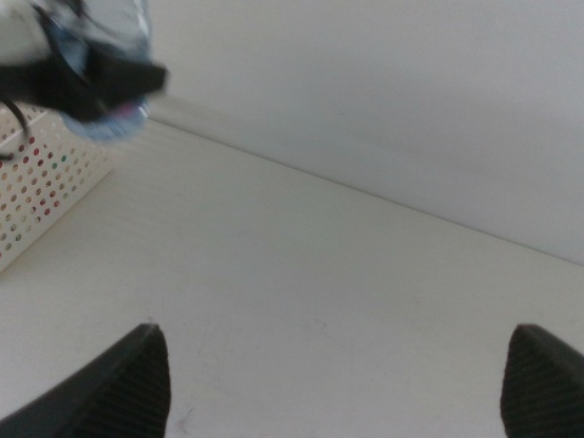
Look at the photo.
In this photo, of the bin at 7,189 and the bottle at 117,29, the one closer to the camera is the bottle.
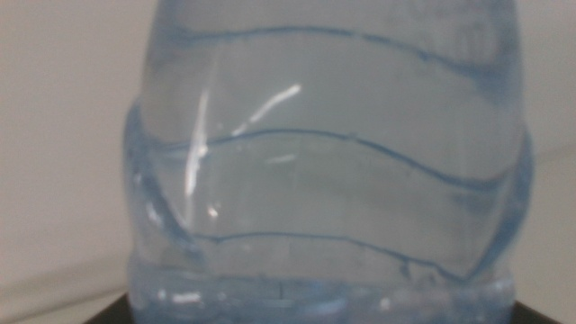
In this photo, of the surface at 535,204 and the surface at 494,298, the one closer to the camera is the surface at 494,298.
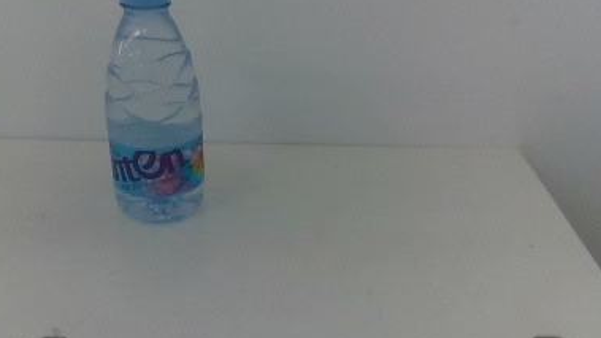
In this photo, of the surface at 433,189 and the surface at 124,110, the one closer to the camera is the surface at 124,110.
